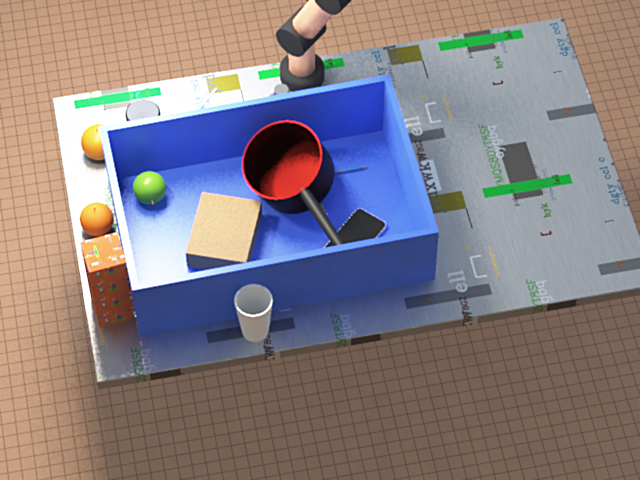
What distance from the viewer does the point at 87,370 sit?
179.48 inches

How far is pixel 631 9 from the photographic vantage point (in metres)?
5.162

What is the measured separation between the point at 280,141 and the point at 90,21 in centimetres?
124.0

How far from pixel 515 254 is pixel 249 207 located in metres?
0.546

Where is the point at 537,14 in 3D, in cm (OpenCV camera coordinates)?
(56.7, -58.8, 515.4)

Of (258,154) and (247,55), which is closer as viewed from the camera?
(258,154)

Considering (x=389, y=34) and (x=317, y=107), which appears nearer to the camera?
(x=317, y=107)

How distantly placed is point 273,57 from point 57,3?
1.963 ft

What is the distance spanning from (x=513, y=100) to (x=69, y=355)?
119.9cm

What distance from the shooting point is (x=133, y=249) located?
4004mm

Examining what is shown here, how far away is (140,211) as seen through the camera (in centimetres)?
405.7

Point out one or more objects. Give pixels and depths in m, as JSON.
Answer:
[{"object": "cup", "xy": [254, 311], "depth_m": 3.886}]

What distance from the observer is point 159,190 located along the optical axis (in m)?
4.024

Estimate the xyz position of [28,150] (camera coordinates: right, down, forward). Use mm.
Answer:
(-725, -223, 4915)

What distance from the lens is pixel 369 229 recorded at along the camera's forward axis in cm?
401.8

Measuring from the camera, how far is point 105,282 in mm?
3782

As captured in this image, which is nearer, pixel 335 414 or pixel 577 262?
pixel 577 262

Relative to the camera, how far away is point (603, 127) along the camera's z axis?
16.224 feet
